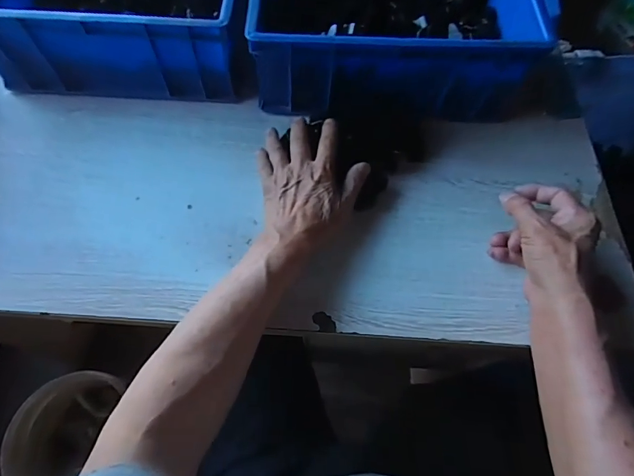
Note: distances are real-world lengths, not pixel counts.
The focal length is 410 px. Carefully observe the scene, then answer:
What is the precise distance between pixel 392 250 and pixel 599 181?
0.908ft

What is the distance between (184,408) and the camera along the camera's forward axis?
0.32 meters

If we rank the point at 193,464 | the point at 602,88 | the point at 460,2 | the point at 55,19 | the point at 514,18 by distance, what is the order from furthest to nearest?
1. the point at 602,88
2. the point at 460,2
3. the point at 514,18
4. the point at 55,19
5. the point at 193,464

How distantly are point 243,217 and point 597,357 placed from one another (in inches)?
14.48

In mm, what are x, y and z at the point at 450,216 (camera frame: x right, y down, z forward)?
(156, -26, 494)

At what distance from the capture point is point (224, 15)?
44.1 centimetres

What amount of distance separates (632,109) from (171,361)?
93.2cm

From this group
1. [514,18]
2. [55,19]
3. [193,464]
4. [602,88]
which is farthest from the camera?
[602,88]

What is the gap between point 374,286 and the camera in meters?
0.46

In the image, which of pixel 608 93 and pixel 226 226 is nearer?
pixel 226 226

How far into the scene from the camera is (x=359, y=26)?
1.836 feet

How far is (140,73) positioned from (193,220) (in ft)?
0.68

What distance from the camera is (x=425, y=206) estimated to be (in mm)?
497

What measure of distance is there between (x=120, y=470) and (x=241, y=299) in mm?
158

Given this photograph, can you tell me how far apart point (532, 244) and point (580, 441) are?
170mm

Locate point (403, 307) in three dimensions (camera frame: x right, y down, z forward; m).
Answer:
(0.092, 0.074, 0.451)

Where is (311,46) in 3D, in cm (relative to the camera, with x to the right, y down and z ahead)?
(-0.7, -21.2, 44.1)

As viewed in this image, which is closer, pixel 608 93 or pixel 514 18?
pixel 514 18

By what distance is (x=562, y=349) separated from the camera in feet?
1.25

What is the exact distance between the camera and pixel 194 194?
49.3 cm

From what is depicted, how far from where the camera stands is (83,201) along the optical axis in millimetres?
485

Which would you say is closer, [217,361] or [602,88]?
[217,361]

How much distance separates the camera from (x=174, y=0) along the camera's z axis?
58.7cm
